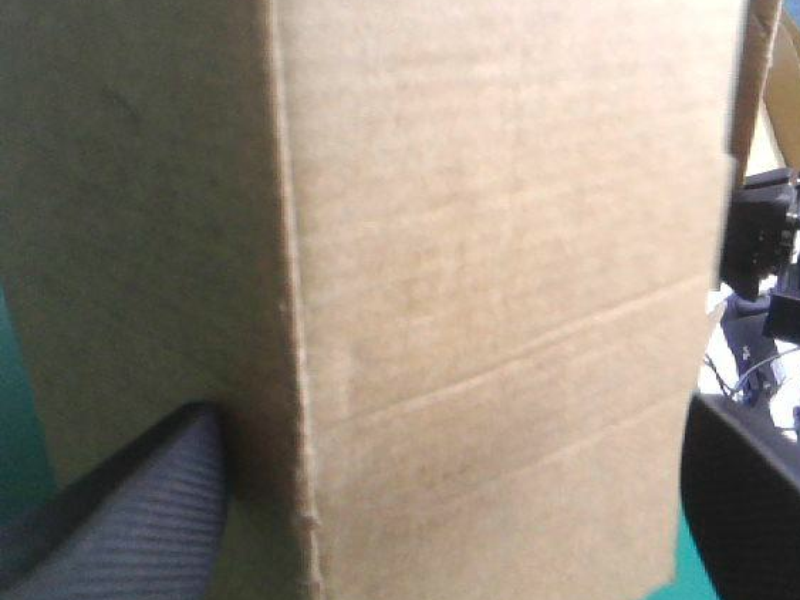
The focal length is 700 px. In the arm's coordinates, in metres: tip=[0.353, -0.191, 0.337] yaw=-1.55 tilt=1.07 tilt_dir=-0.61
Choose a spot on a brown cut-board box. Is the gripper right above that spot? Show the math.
Brown cut-board box: at (390, 206)
Where the gripper would land: (429, 453)
Offset right in the picture ≈ -0.026 m
Offset up in the picture ≈ 0.032 m
Picture right, in the arm's axes = (cos(yaw), sin(yaw)) = (cos(-1.55), sin(-1.55)) = (0.021, -1.000)
Picture up, in the arm's axes = (-sin(yaw), cos(yaw)) = (1.000, 0.021)
Move = offset right * picture right + offset up * picture up = -0.026 * (0.021, -1.000) + 0.032 * (1.000, 0.021) = (0.031, 0.027) m
Target = tip + move = (0.353, -0.191) + (0.031, 0.027) = (0.384, -0.164) m
Length of the move = sqrt(0.031^2 + 0.027^2) = 0.041 m
Lined up (within 0.02 m)? 0.041 >= 0.02, so no
